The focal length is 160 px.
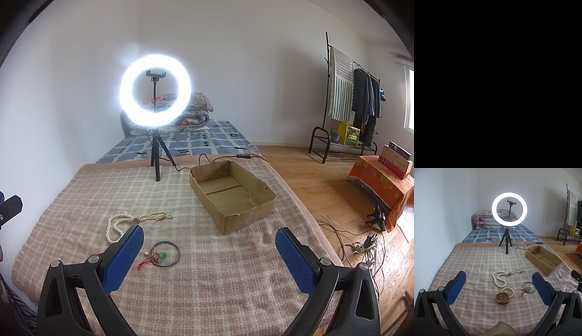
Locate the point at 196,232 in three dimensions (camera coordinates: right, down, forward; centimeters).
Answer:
(-2.8, 13.0, 38.0)

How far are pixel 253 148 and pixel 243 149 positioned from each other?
6.0 cm

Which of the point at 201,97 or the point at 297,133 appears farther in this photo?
the point at 297,133

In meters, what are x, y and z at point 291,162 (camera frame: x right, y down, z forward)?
(0.880, -0.177, 1.515)

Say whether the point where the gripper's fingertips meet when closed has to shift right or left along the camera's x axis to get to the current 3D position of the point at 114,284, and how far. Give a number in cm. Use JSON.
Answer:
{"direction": "left", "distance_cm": 5.0}

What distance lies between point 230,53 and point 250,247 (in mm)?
1854

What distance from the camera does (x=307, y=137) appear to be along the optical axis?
75.06 inches

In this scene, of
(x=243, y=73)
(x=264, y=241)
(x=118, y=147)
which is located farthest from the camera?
(x=243, y=73)

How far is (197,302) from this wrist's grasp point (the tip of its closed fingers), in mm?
214

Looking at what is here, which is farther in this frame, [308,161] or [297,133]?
[297,133]

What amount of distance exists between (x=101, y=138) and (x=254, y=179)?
99.6 centimetres

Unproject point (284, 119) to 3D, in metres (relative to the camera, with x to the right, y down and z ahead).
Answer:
(0.982, -0.774, 1.776)

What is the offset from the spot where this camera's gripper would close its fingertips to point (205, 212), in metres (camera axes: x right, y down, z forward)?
(-0.009, 0.054, 0.313)

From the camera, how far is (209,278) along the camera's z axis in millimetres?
274

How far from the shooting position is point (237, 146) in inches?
38.59

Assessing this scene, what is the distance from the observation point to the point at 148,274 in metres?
0.273

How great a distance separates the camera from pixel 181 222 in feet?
1.333

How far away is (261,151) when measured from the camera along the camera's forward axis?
5.774ft

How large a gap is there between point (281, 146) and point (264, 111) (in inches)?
21.08

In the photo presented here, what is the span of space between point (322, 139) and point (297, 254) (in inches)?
82.20

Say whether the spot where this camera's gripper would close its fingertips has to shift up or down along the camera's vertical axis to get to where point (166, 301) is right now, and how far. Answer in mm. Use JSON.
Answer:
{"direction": "down", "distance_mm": 191}

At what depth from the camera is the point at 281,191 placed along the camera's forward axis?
507mm

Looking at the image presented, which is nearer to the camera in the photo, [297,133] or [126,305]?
[126,305]

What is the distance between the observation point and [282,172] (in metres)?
1.337

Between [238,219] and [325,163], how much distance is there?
178.6 centimetres

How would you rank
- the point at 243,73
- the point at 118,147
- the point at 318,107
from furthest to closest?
the point at 318,107 → the point at 243,73 → the point at 118,147

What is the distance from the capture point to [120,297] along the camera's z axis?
8.54 inches
